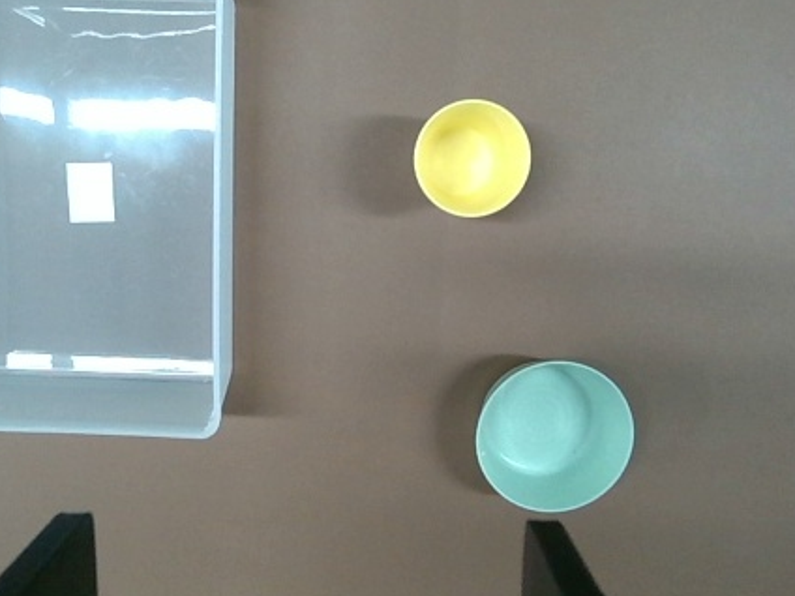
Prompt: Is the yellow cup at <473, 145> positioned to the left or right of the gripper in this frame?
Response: right

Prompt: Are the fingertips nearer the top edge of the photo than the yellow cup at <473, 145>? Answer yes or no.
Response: No

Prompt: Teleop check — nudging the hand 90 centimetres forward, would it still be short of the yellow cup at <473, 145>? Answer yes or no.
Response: No

